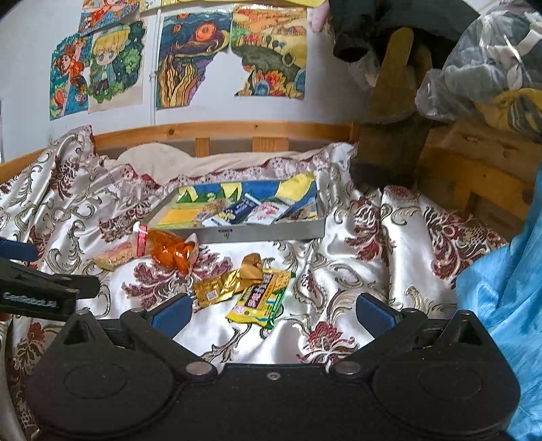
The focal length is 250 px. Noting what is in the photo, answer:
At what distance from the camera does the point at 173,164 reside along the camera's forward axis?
2.378ft

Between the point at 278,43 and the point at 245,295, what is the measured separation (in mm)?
819

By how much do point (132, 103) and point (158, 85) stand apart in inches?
4.51

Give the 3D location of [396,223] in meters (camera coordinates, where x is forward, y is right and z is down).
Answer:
(0.347, 0.181, -0.016)

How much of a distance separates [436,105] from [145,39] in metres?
0.938

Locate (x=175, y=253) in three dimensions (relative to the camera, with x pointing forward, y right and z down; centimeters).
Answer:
(36.0, -14.8, 2.8)

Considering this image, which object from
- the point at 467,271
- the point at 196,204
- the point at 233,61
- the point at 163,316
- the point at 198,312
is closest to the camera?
the point at 163,316

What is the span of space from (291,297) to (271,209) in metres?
0.196

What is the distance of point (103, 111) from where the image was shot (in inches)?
28.32

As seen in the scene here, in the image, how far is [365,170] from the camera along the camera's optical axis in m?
0.458

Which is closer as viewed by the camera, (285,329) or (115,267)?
(285,329)

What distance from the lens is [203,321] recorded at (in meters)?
0.278

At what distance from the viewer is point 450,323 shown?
0.070 meters

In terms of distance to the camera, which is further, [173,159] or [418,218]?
[173,159]

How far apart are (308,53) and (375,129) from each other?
0.520m

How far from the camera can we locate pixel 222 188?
0.636 meters

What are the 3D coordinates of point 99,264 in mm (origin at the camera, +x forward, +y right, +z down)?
(338, -284, 49)

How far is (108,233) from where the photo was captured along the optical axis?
0.470 meters

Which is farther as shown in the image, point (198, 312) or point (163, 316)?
point (198, 312)

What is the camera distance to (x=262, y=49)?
0.693 m

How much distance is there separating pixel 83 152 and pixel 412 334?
2.931ft

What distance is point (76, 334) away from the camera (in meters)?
0.064

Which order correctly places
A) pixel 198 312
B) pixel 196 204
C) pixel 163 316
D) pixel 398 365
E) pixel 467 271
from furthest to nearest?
1. pixel 196 204
2. pixel 198 312
3. pixel 467 271
4. pixel 163 316
5. pixel 398 365
